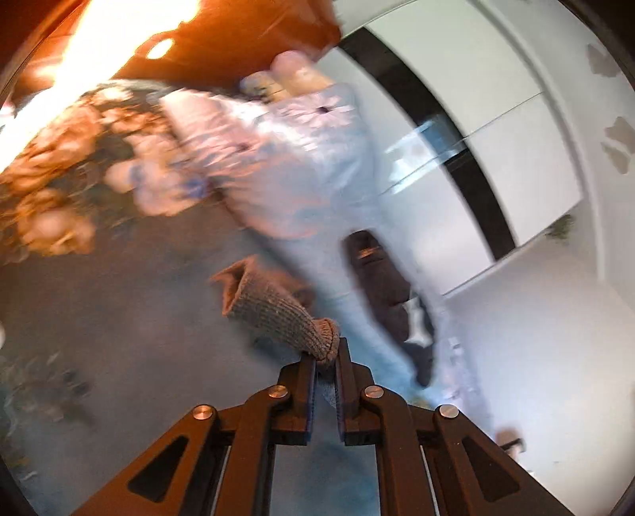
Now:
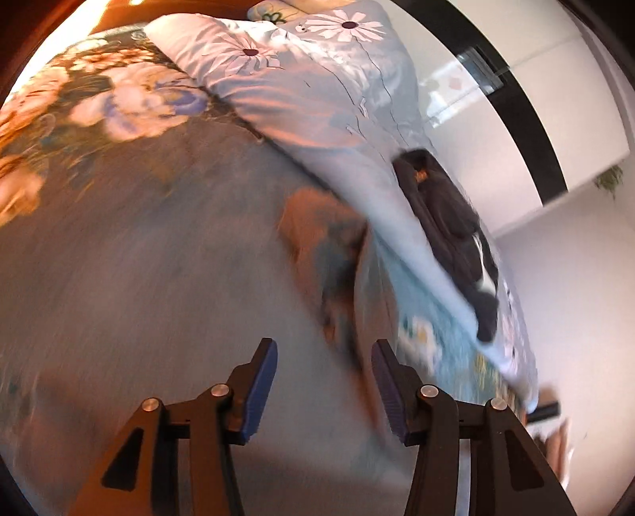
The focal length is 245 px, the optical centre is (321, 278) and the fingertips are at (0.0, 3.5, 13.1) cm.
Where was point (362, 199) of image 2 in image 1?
[315, 278]
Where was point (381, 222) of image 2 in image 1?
[328, 293]
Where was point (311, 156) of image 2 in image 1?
[279, 246]
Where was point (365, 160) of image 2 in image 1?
[318, 246]
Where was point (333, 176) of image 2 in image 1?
[294, 261]
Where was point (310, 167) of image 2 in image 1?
[279, 254]
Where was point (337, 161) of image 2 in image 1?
[298, 249]
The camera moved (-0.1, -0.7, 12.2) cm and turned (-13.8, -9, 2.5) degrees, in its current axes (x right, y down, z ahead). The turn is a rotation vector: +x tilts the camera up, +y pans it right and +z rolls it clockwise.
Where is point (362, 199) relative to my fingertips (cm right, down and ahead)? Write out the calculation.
Same point in image 1: (315, 278)
Lens distortion: too large to triangulate
Depth by eye ≈ 30.6 cm
Right of the camera ≈ 5.3 cm
Down from the camera ≈ -10.3 cm
Offset = (right, down, depth) - fingertips = (5.3, -10.3, 30.6) - (0.0, 3.5, 13.1) = (5.3, -13.8, 17.5) cm
Would the fingertips close on that exact spot? no
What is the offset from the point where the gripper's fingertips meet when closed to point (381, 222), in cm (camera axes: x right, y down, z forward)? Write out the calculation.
Same point in image 1: (328, 293)
Lens distortion: too large to triangulate
Depth by eye ≈ 32.4 cm
Right of the camera ≈ 8.2 cm
Down from the camera ≈ -7.8 cm
Offset = (right, down, depth) - fingertips = (8.2, -7.8, 32.4) - (0.0, 3.5, 13.1) = (8.2, -11.3, 19.3) cm
Would the fingertips close on that exact spot? no
